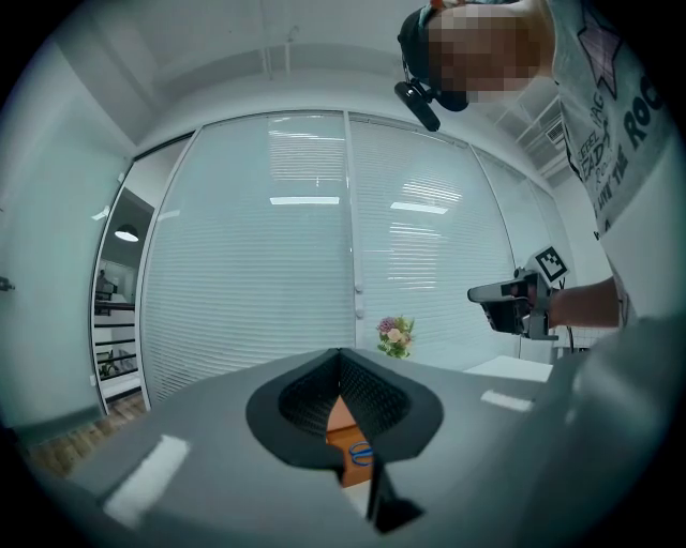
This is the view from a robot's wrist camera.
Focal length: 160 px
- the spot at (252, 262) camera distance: 0.626 m
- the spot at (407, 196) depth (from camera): 0.782 m
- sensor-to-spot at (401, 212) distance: 0.755 m
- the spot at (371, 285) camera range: 0.663 m
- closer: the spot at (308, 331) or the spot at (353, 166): The spot at (308, 331)
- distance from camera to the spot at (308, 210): 0.698 m
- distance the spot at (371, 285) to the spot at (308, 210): 0.436 m
